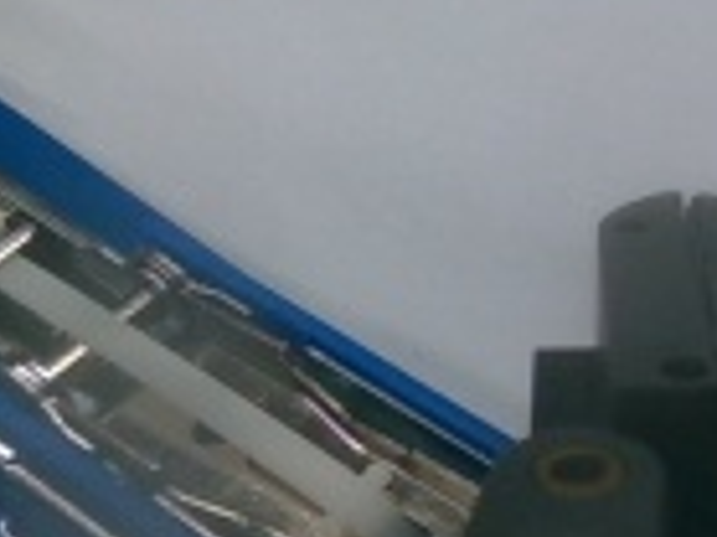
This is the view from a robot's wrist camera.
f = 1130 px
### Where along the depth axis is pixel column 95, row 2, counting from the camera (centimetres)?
roughly 20.2 centimetres

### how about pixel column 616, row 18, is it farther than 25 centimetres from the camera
no

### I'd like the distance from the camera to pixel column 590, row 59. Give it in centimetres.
roughly 18.9 centimetres

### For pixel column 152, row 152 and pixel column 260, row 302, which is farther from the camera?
pixel column 152, row 152

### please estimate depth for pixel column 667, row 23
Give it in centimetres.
roughly 19.6 centimetres

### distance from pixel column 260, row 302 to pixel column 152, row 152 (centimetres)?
roughly 6.9 centimetres

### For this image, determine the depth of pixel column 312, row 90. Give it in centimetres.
roughly 18.5 centimetres

